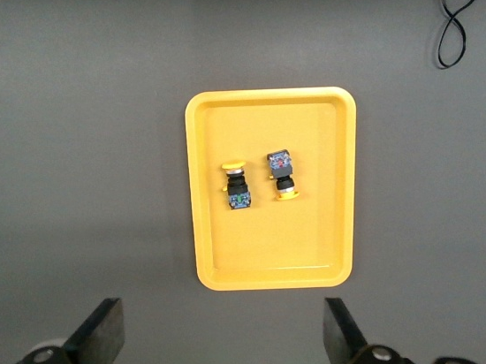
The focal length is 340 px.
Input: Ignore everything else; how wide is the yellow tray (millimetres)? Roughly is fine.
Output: 265
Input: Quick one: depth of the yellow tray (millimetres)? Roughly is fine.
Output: 602
